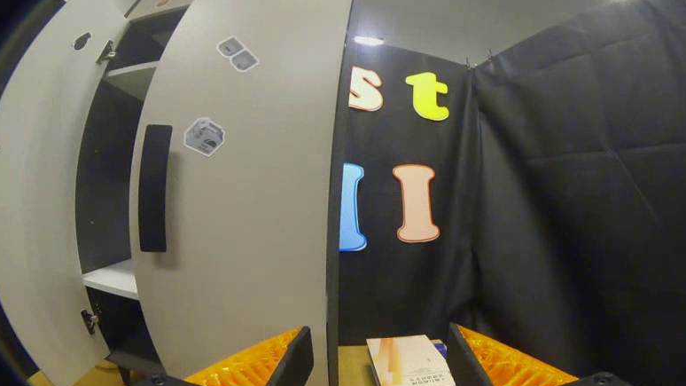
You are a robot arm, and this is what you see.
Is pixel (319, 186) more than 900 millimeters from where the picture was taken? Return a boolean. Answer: False
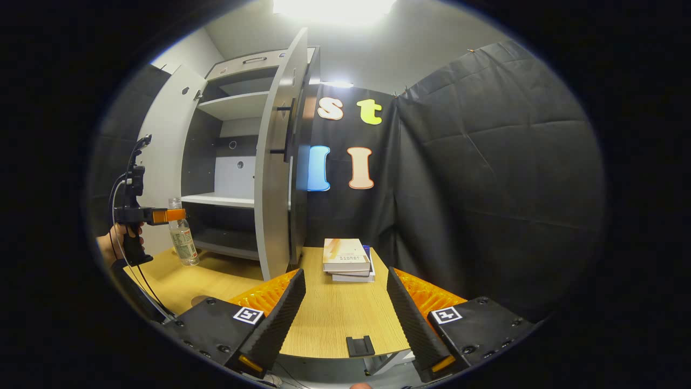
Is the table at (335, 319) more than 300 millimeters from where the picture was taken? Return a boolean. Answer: True
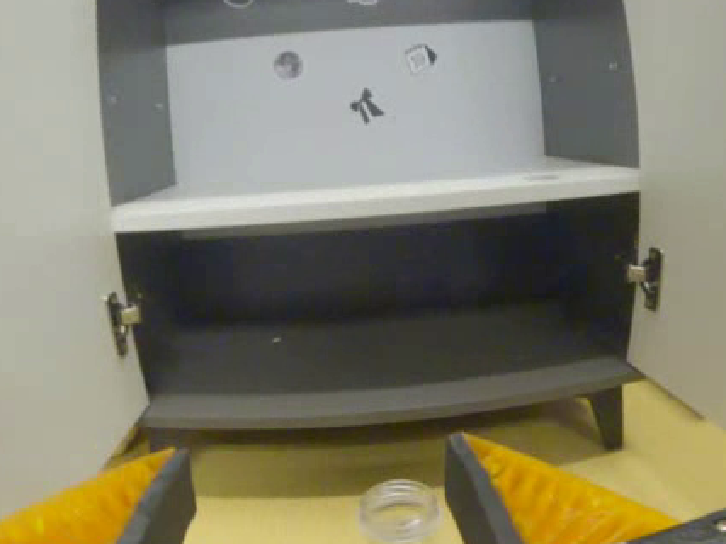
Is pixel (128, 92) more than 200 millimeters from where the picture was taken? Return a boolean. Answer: True
